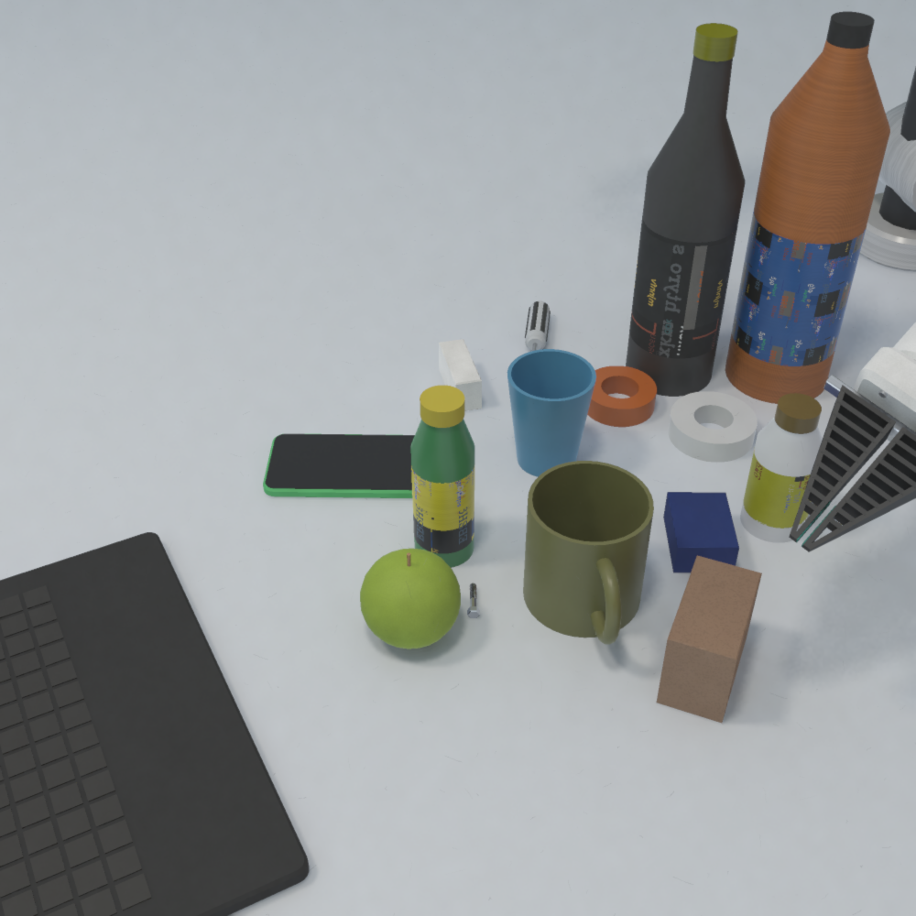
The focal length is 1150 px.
<question>What distance separates pixel column 533, row 856 from the camera? I need it in mm.</question>
<answer>660 millimetres</answer>
<question>Please compare the phone near column 340, row 466 and the mug near column 581, row 567 and say which is nearer to the camera.</question>
<answer>The mug</answer>
<question>Pixel column 837, row 725 is how far from the camera? I need it in mm.</question>
<answer>730 millimetres</answer>
<question>Give me the depth of the bottle near column 809, row 220. I need it in mm.</question>
<answer>874 millimetres</answer>
